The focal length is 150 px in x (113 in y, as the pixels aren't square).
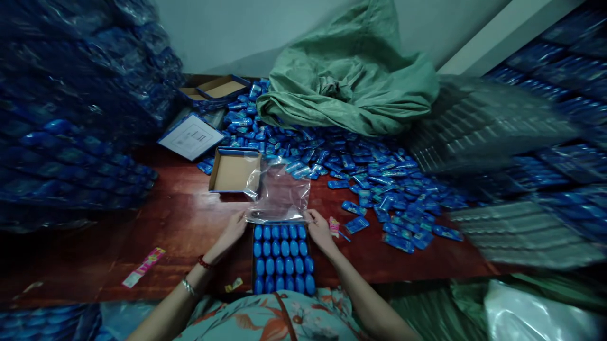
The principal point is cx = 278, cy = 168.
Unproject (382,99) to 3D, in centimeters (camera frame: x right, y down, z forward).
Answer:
(30.6, -27.1, 43.9)

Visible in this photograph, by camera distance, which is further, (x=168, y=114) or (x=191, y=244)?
(x=168, y=114)

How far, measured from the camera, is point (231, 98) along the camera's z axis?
1.825 feet

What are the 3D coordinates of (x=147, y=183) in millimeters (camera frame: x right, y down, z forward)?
(-396, 56, 451)

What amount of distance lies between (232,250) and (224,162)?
0.327m

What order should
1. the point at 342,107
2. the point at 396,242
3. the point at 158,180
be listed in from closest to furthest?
1. the point at 342,107
2. the point at 396,242
3. the point at 158,180

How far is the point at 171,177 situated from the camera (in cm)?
50.1

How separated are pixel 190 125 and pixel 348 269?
62.1 centimetres

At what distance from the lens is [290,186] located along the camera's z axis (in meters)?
0.454

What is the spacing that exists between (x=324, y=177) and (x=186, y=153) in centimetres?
48.8

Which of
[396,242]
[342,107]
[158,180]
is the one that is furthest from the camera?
[158,180]

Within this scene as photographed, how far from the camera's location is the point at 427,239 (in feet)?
1.346

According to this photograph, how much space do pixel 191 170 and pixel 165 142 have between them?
139 mm

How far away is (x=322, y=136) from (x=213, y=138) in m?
0.384

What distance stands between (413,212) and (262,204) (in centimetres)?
42.9

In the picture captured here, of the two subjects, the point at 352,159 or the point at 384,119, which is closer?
the point at 384,119

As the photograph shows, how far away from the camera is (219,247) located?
0.303 metres

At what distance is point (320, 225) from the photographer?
1.165 ft

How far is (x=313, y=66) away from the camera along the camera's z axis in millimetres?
468

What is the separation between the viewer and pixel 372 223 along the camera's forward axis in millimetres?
441

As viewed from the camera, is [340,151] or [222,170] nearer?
[222,170]

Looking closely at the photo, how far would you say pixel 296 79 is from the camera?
41.5 centimetres

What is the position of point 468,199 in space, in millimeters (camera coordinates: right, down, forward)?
(638, 137, 501)
